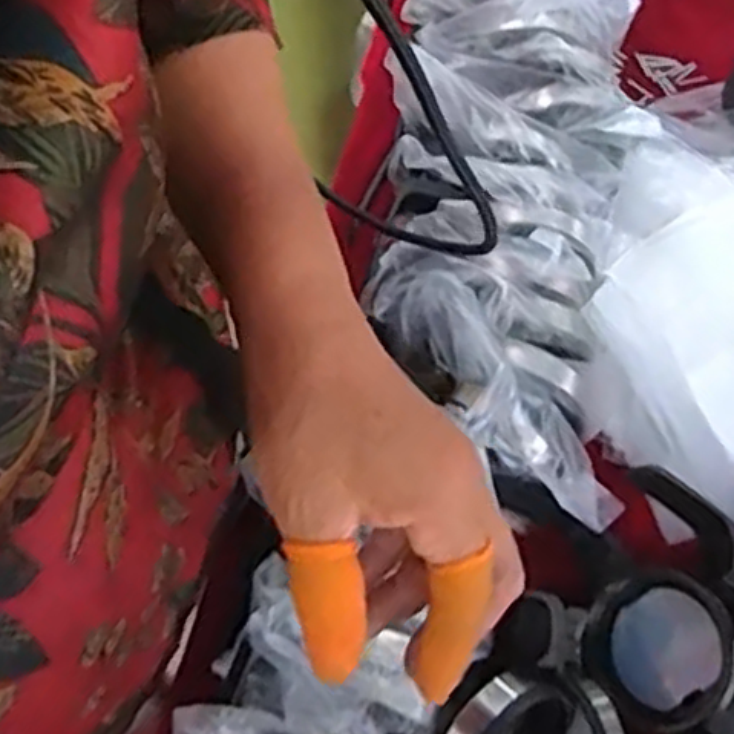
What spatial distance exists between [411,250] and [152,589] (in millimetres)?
212

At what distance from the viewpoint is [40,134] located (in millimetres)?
190

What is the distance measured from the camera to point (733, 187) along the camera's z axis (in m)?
0.544

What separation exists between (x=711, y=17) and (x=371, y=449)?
19.01 inches

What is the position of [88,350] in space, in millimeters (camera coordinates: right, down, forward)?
(-72, -5, 243)

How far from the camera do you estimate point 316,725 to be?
0.397 meters

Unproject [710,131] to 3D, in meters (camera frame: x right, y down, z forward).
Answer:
(0.210, -0.144, 0.555)

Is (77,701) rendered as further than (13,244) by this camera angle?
Yes

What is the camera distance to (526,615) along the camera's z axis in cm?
45.8

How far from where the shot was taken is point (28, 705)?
320 millimetres

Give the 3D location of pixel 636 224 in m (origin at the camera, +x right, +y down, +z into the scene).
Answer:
(0.158, -0.083, 0.538)

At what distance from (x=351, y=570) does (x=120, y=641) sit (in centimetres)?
10.2

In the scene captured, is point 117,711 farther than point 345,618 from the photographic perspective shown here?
Yes

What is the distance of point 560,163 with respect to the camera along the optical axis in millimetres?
499

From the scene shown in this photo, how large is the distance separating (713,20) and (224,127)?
45.0 centimetres

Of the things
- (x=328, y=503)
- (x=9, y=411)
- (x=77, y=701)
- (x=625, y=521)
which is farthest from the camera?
(x=625, y=521)

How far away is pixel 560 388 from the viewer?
0.458 m

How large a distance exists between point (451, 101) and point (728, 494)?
0.798ft

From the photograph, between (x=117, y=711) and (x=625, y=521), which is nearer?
(x=117, y=711)

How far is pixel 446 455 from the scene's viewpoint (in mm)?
304

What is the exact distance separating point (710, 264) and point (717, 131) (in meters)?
0.090

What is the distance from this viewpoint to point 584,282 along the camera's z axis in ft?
1.572

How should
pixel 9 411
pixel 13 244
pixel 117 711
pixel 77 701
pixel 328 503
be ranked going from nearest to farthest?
pixel 13 244, pixel 9 411, pixel 328 503, pixel 77 701, pixel 117 711
